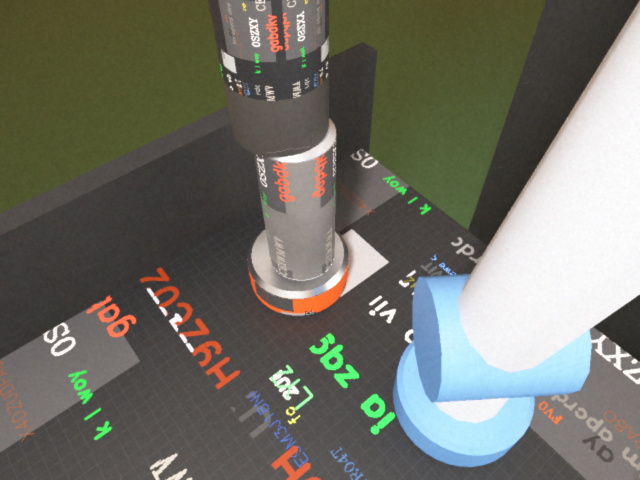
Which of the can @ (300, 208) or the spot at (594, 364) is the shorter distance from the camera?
can @ (300, 208)
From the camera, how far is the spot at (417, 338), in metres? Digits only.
0.315
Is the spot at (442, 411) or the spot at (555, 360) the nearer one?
spot at (555, 360)
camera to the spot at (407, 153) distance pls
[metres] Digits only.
1.619
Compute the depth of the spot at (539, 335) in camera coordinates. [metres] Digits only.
0.213
